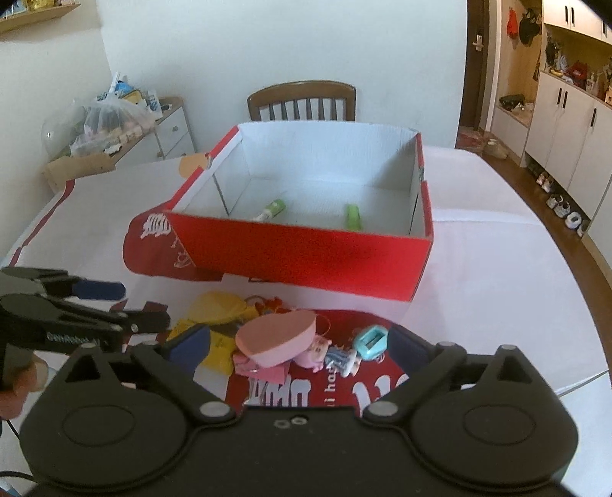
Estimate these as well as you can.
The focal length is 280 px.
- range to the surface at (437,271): 0.322 m
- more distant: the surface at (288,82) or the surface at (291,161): The surface at (288,82)
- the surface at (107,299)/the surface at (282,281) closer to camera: The surface at (107,299)
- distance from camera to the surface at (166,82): 1.002 m
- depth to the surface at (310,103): 1.095 m
